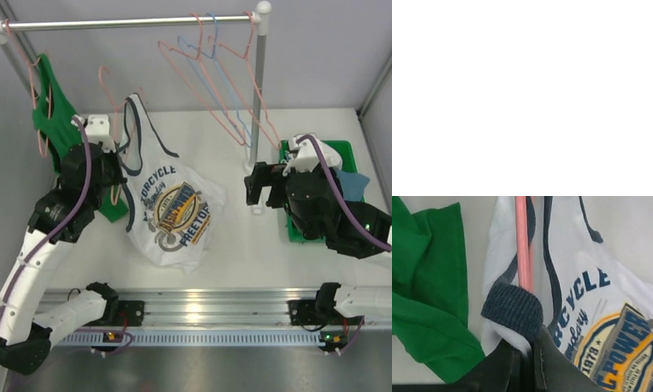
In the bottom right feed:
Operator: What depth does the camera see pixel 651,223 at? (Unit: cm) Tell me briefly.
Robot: Depth: 54.9cm.
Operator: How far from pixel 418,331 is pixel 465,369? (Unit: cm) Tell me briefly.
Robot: ~9.0cm
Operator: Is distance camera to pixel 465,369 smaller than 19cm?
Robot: no
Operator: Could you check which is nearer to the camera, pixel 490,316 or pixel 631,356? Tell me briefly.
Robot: Pixel 490,316 is in front.
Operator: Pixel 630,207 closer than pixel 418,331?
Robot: no
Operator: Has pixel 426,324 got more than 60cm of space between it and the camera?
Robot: no
